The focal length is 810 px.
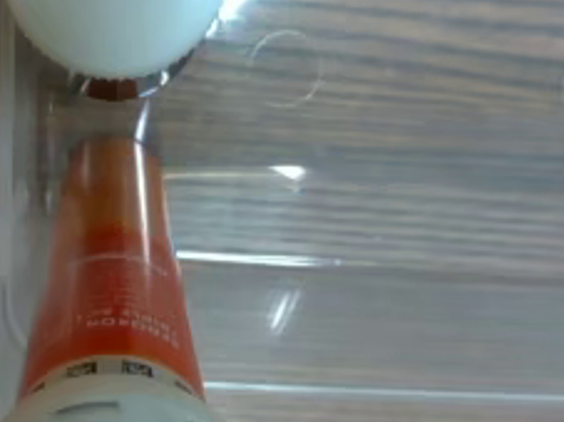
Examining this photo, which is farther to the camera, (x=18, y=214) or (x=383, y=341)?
(x=383, y=341)

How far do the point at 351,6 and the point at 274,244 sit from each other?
6.9 cm

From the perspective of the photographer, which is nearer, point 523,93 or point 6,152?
point 6,152

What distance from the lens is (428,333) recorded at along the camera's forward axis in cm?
25.9

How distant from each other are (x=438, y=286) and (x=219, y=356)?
0.068 m

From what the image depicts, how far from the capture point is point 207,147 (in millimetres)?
226

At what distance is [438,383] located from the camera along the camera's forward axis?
0.266 metres

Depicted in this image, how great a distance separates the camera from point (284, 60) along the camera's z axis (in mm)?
224

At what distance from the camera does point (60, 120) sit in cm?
21.4

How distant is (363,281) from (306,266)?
0.018 m

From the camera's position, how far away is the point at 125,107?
8.57 inches

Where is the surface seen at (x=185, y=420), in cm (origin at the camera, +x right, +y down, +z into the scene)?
(-1.1, 2.4, 9.1)

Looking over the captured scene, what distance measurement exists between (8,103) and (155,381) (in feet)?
0.454

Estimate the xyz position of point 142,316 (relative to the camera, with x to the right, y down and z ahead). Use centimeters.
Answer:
(-1.9, 1.5, 11.1)

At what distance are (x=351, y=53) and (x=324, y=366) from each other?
0.094 metres

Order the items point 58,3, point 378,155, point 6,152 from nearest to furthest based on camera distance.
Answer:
point 58,3 < point 6,152 < point 378,155

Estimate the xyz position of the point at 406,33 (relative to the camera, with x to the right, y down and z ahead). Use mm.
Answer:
(32, -47, 230)

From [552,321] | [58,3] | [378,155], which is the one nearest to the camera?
[58,3]

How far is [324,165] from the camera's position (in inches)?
9.28

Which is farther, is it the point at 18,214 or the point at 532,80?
the point at 532,80

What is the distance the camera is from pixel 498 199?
25.1cm

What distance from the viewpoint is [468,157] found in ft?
0.803

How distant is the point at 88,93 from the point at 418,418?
0.147 metres
